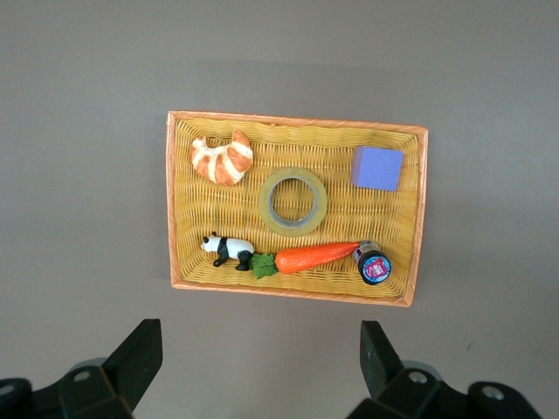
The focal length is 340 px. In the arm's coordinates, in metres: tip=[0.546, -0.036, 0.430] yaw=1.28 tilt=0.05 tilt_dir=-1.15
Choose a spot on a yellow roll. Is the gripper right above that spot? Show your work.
Yellow roll: at (290, 229)
Going straight down, the gripper lands at: (286, 220)
Error right in the image ≈ 0.008 m
Error up in the image ≈ -0.011 m
Image right, in the arm's axes = (cos(yaw), sin(yaw)) = (cos(1.28), sin(1.28)) = (0.287, 0.958)
Image up, in the arm's axes = (-sin(yaw), cos(yaw)) = (-0.958, 0.287)
Move = error right × image right + error up × image up = 0.008 × (0.287, 0.958) + (-0.011) × (-0.958, 0.287) = (0.013, 0.005) m
New position = tip + move = (0.546, -0.036) + (0.013, 0.005) = (0.559, -0.031) m
Length of the move = √(0.013² + 0.005²) = 0.014 m
Lined up (within 0.02 m)? 0.014 < 0.02, so yes
